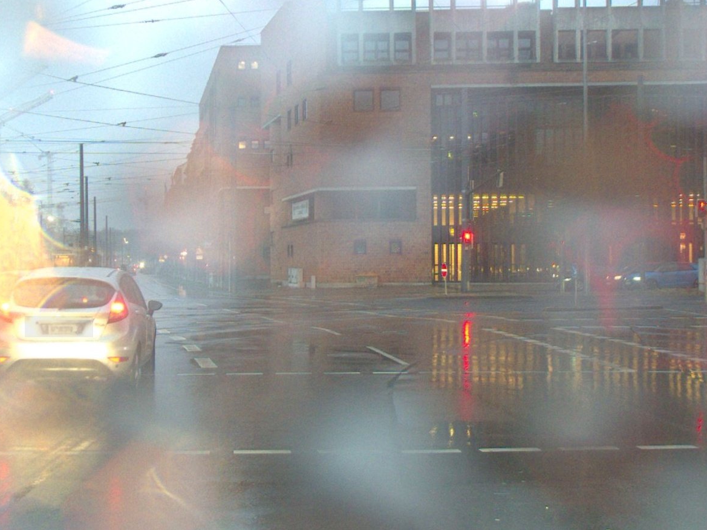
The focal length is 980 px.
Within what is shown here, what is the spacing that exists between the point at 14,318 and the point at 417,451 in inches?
194

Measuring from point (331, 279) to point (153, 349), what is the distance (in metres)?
56.0

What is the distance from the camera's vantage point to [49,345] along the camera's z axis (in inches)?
415

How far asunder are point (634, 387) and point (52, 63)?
35.0 metres

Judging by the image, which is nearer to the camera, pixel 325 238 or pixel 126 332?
pixel 126 332

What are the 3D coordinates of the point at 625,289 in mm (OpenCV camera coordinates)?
(12592, 1082, 45607)

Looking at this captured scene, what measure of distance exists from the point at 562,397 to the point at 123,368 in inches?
1345

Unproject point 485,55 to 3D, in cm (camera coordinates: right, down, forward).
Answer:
(897, -1358, 6666)

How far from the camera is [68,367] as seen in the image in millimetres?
10557

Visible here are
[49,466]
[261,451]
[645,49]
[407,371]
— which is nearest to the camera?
[261,451]

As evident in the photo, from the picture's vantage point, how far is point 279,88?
78731mm

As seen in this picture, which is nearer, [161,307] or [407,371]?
[161,307]

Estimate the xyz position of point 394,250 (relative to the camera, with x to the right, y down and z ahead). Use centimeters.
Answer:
(285, -96, 6763)

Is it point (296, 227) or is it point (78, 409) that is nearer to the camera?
point (78, 409)

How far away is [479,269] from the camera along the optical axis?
65.4 meters

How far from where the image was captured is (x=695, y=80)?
218 feet

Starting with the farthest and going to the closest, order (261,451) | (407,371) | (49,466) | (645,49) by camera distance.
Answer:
(645,49), (407,371), (49,466), (261,451)

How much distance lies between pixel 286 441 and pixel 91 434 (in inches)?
127

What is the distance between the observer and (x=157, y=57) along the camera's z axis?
2095 cm

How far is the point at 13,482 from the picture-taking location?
1033cm

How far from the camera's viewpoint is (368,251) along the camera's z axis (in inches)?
2628

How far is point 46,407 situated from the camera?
10.5 metres

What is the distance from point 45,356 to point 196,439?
288 centimetres
